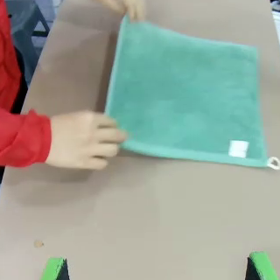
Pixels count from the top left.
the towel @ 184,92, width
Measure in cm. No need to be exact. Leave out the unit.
33
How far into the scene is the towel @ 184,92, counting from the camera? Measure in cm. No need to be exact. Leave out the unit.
67
